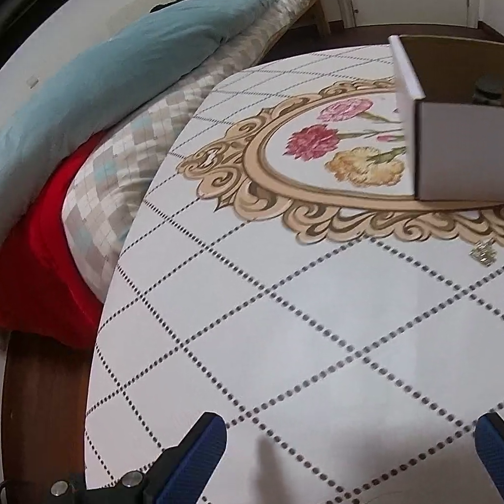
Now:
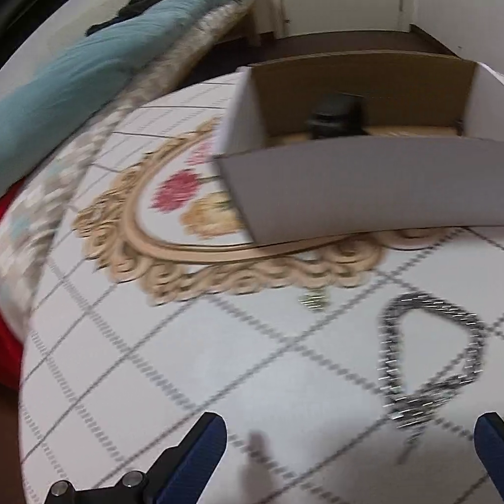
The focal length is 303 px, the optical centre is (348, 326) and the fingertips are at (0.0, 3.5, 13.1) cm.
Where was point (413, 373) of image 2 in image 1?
out of view
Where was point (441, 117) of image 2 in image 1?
out of view
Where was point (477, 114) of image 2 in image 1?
out of view
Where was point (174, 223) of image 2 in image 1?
[317, 170]
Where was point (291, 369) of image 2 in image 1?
[467, 314]
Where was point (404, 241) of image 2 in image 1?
out of view
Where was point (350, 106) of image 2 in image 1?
[502, 87]
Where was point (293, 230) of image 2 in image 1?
[457, 189]
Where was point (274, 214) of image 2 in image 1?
[450, 168]
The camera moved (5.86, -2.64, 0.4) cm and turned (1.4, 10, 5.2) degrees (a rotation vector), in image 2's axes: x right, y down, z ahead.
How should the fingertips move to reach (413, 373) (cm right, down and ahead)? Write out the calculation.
Match in image 1: out of view, so can't triangulate
Depth: about 14.2 cm
Right of the camera = (x - centre x) * depth / focal length = (413 - 348) * 14.2 / 303 = 3.0 cm
Down from the camera = (y - centre y) * depth / focal length = (373 - 326) * 14.2 / 303 = 2.2 cm
From the fingertips = (right, down, depth) - fingertips = (3.0, 2.2, 14.2) - (0.0, 3.5, 13.1) = (3.0, -1.3, 1.1) cm
Is that point where the fingertips would close? maybe
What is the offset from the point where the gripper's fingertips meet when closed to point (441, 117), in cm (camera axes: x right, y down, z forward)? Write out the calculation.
Match in image 1: out of view, so can't triangulate
Depth: about 19.7 cm
Right of the camera: about 7.6 cm
Down from the camera: about -17.1 cm
From the fingertips = (right, down, depth) - fingertips = (7.6, -17.1, 19.7) - (0.0, 3.5, 13.1) = (7.6, -20.6, 6.6) cm
Is that point where the fingertips would close? no
